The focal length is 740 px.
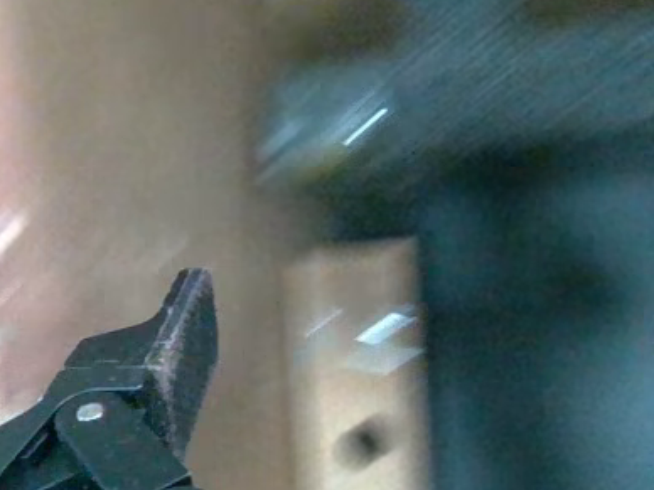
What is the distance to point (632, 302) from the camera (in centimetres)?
30.0

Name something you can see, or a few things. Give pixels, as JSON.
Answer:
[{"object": "box", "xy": [356, 401]}]

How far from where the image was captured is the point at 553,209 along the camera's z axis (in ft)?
1.01

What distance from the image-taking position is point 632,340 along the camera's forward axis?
0.30 meters

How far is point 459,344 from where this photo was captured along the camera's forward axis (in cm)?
31.4

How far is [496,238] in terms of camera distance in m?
0.31

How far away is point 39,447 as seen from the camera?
0.11 m

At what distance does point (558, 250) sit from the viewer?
307 mm

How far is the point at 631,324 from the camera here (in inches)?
11.78
